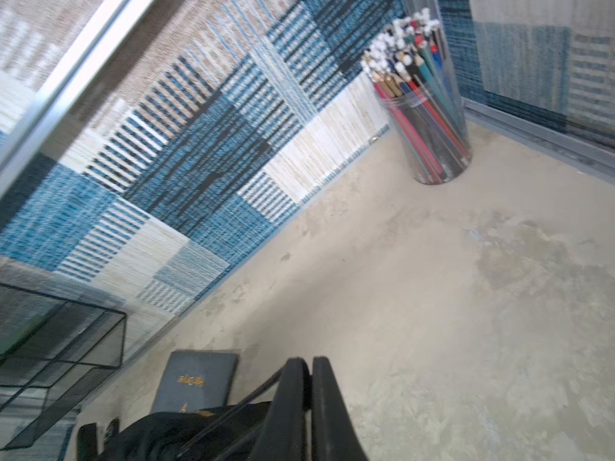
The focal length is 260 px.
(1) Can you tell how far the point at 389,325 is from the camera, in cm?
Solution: About 34 cm from the camera.
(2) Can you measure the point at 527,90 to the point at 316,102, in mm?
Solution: Best guess: 311 mm.
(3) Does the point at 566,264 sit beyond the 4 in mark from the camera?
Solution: yes
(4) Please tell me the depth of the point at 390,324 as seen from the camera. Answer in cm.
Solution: Roughly 34 cm from the viewpoint.
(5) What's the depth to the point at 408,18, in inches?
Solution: Looks like 10 in.
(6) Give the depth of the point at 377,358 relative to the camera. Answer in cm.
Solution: 33 cm or so.
